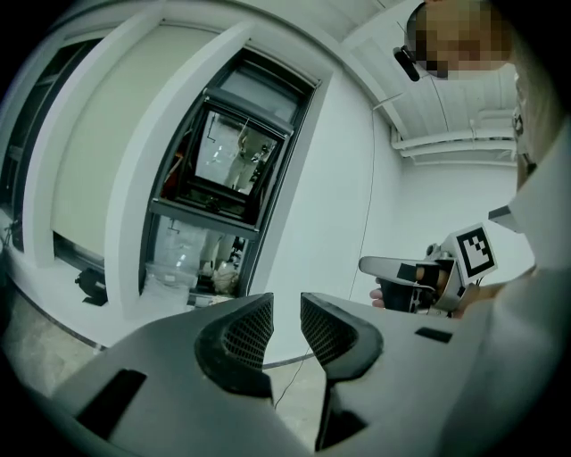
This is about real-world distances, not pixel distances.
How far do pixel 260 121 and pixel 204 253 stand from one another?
1.157 m

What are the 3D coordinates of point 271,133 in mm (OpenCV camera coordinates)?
(-113, -707, 906)

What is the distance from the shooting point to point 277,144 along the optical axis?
1072 millimetres

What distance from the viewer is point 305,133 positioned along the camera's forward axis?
84.2 centimetres

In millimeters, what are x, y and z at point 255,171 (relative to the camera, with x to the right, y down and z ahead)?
(-327, -581, 1356)

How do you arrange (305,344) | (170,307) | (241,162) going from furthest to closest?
(241,162) → (305,344) → (170,307)

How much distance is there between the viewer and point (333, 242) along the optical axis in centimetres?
92.6

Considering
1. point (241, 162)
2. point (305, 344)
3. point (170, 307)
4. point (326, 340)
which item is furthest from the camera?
point (241, 162)

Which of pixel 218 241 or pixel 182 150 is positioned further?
pixel 218 241

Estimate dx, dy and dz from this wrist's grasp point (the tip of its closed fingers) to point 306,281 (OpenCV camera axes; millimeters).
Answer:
(124, 311, 746)

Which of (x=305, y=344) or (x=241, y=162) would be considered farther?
(x=241, y=162)

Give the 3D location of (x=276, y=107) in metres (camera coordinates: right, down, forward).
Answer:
(-0.104, -1.192, 1.096)

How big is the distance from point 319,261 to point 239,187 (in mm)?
1124

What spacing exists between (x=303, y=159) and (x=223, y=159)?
91.5 cm

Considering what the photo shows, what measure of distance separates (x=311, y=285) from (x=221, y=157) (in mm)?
1413

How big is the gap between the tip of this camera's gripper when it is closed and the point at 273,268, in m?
0.654

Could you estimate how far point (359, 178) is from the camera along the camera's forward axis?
0.994 meters

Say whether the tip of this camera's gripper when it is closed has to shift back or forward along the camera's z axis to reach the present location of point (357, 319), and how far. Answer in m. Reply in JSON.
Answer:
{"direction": "back", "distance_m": 0.048}

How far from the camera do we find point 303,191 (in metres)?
0.758

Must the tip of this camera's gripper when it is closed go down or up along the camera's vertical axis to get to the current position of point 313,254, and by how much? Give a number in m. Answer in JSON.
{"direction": "down", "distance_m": 0.128}

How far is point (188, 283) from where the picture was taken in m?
0.821

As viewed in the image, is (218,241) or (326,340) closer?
(326,340)

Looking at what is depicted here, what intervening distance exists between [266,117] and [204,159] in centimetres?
75.7

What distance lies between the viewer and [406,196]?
4.663 feet

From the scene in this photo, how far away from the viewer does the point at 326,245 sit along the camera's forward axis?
897 mm

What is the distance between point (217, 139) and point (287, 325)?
5.567 ft

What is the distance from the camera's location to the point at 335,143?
83.5 centimetres
